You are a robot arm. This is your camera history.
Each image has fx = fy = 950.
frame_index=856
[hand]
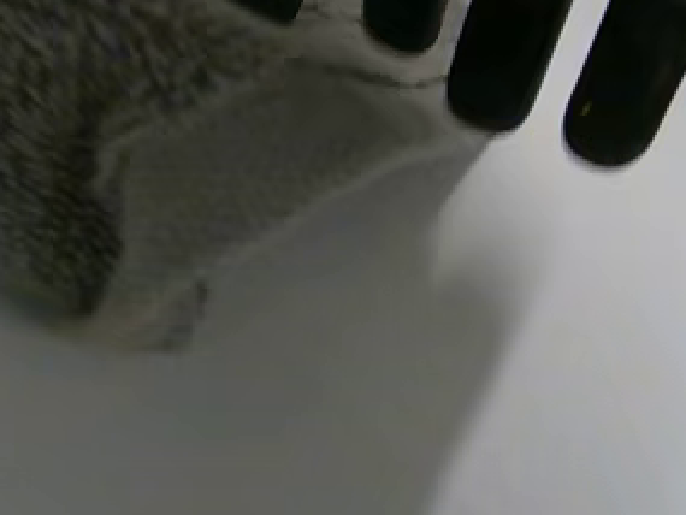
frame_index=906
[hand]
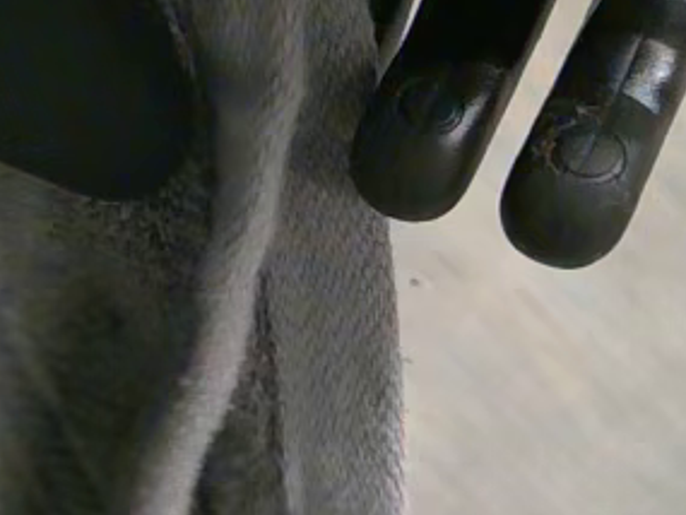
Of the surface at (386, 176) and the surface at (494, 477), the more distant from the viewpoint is the surface at (494, 477).
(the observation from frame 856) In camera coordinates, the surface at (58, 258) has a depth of 143 mm.
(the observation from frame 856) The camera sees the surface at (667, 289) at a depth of 233 mm.
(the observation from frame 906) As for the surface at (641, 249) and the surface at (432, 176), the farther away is the surface at (641, 249).
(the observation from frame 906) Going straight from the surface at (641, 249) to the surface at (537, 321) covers 82 mm.
